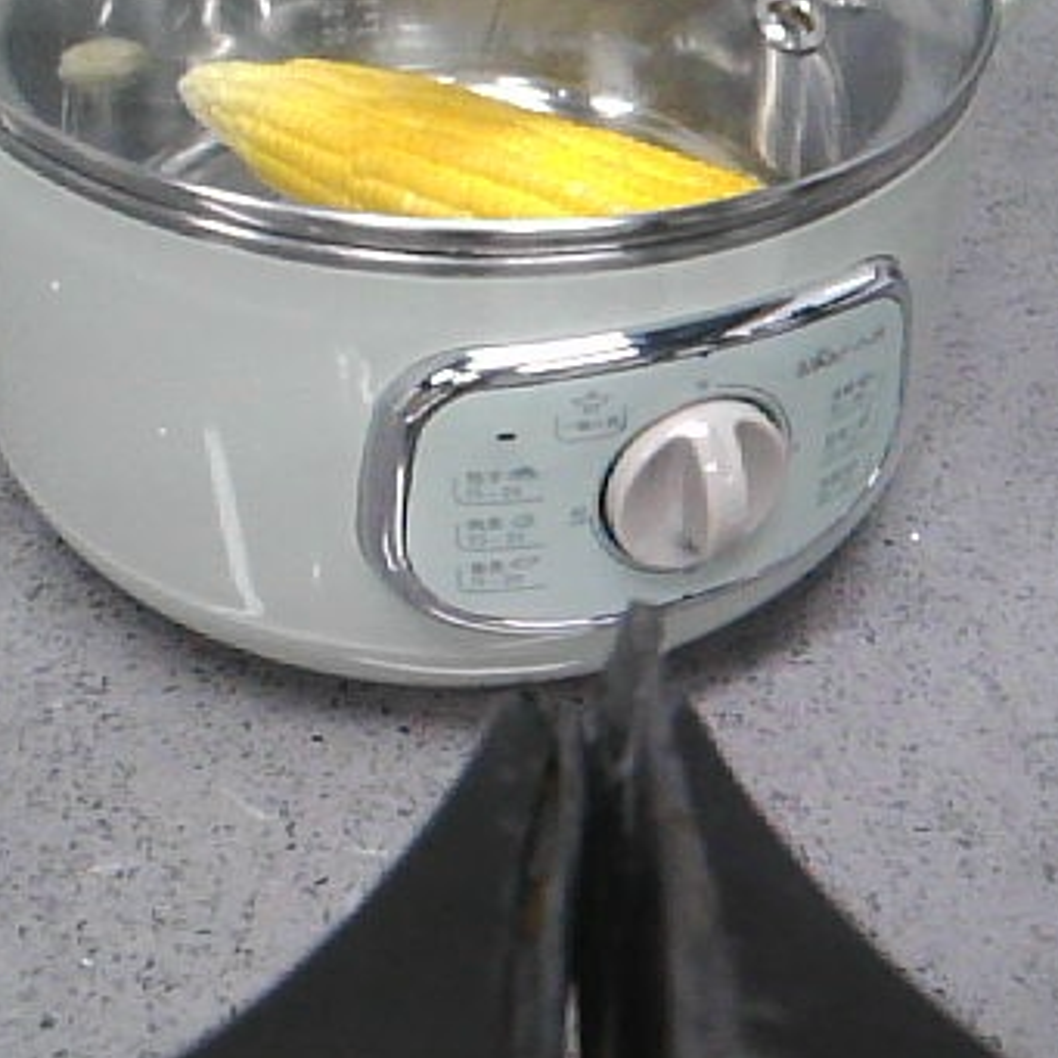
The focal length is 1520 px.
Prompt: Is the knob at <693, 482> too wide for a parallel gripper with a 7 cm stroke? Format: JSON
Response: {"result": false}

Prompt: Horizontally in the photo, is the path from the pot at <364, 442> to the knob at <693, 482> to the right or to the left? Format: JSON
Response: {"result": "right"}

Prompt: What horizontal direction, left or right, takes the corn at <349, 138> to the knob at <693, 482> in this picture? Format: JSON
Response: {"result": "right"}

